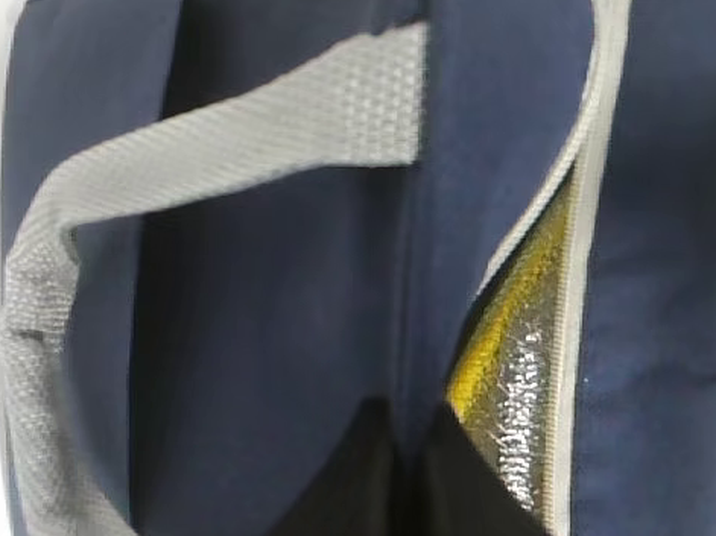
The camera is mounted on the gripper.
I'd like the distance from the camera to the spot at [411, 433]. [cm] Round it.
Maybe 11 cm.

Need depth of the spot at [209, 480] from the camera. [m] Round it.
0.15 m.

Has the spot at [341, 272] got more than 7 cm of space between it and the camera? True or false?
True

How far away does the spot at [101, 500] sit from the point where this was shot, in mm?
140 mm from the camera.

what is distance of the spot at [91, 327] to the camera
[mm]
Depth: 154 mm.

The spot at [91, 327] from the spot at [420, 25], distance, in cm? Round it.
My estimate is 9 cm.

